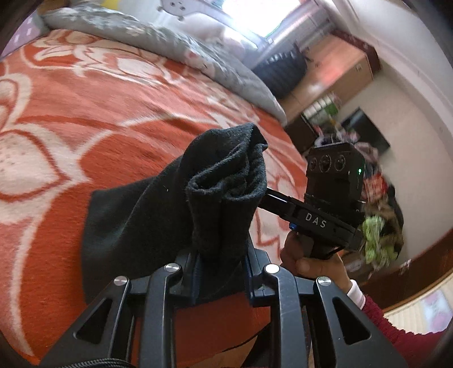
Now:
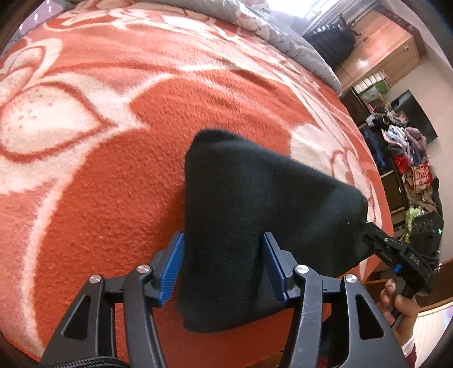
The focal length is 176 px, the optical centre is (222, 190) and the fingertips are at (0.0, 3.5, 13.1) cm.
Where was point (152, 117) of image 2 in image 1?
[95, 172]
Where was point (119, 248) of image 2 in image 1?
[75, 266]
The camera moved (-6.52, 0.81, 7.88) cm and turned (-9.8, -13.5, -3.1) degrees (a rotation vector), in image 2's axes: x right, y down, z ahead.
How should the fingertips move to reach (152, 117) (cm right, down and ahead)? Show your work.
In image 1: (95, 172)
Lens distortion: too large to triangulate
Depth by eye ≈ 19.6 cm
Right of the camera ≈ -8.8 cm
Down from the camera ≈ -9.3 cm
Offset = (right, down, depth) - fingertips = (-8.8, -9.3, 19.6) - (0.0, 3.5, 13.1) = (-8.8, -12.8, 6.5) cm
Would closing now pinch that exact spot? no
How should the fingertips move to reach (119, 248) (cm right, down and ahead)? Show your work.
In image 1: (75, 266)
Lens distortion: too large to triangulate
Depth by eye ≈ 12.7 cm
Right of the camera ≈ -9.0 cm
Down from the camera ≈ 5.1 cm
Offset = (right, down, depth) - fingertips = (-9.0, 5.1, 12.7) - (0.0, 3.5, 13.1) = (-9.0, 1.6, -0.4) cm
Would closing now pinch that exact spot? no
